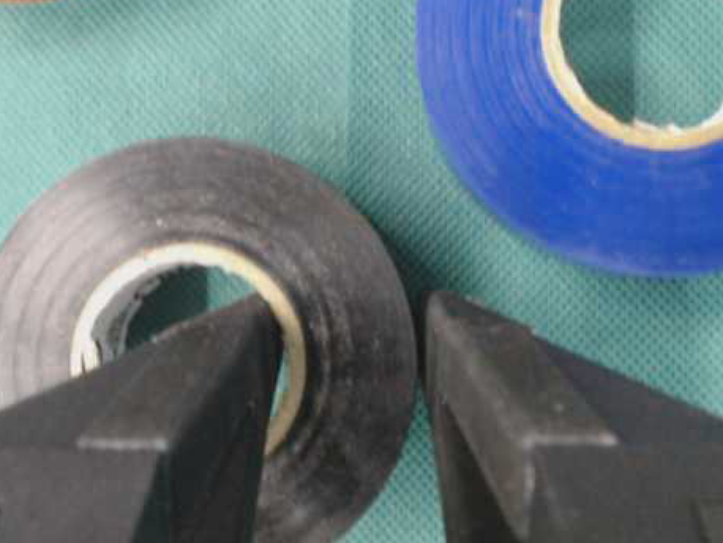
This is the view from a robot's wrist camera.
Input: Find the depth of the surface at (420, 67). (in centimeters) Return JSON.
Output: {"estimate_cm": 15.6}
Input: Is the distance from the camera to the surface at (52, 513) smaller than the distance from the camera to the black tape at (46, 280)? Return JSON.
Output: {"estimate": true}
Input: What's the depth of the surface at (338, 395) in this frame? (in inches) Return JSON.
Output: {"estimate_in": 5.8}
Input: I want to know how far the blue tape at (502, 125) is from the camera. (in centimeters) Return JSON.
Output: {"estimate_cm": 15.5}
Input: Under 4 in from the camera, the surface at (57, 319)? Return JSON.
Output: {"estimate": false}
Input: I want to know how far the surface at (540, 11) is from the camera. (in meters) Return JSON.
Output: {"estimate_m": 0.154}
